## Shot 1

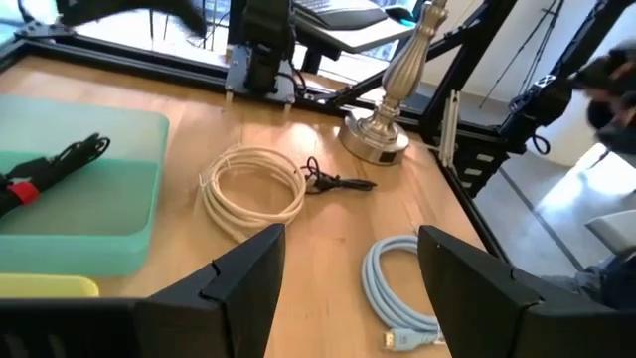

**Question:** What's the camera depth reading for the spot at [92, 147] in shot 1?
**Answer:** 37.1 centimeters.

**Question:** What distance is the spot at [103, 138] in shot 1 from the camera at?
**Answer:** 38.4 centimeters.

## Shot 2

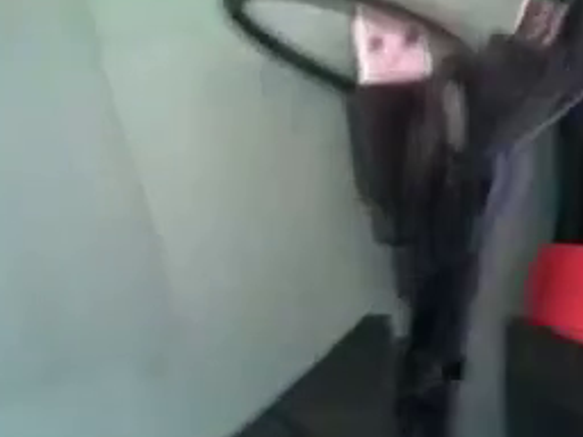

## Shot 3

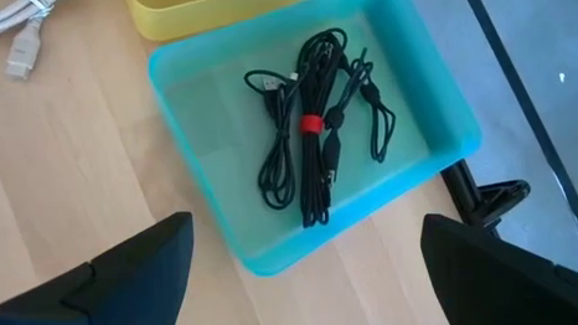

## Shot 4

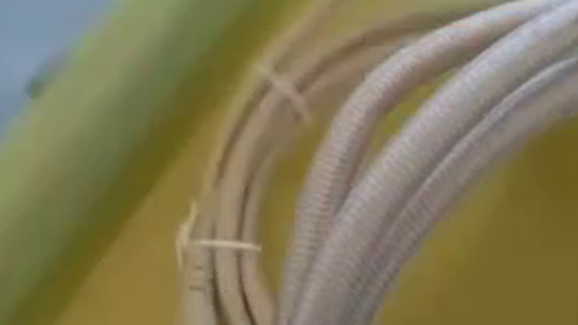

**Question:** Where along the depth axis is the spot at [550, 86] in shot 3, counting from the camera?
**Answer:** 174.6 centimeters.

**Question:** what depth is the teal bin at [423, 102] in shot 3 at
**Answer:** 40.8 centimeters.

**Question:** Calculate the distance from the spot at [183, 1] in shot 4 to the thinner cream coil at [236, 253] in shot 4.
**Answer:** 7.0 centimeters.

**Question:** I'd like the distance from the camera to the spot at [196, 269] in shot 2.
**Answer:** 12.6 centimeters.

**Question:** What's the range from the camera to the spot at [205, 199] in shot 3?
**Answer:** 34.5 centimeters.

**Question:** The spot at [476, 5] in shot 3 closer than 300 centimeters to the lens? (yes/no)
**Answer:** Yes.

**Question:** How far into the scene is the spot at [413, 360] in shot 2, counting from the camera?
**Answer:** 10.8 centimeters.

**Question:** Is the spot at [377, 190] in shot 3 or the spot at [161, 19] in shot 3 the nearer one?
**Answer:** The spot at [161, 19] in shot 3.

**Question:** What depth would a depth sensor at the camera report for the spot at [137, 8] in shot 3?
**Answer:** 30.2 centimeters.

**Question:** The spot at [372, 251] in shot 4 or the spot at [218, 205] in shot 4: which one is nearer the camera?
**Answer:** The spot at [372, 251] in shot 4.

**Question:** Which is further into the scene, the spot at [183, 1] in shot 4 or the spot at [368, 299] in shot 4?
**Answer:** The spot at [183, 1] in shot 4.

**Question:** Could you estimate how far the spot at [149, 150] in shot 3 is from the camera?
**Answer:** 33.6 centimeters.

